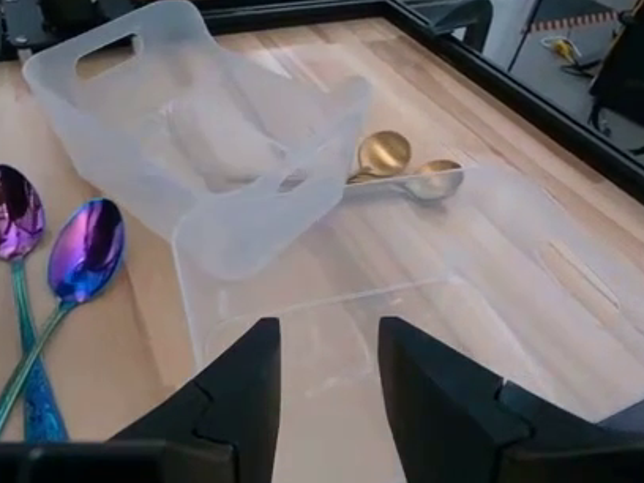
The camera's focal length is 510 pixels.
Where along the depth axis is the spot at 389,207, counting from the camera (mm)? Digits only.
382

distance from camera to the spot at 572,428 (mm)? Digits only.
64

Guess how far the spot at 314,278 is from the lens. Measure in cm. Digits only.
32.3

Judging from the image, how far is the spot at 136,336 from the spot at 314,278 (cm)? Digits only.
11.2

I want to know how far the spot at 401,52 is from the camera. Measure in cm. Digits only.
57.9

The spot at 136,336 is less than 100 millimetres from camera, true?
No

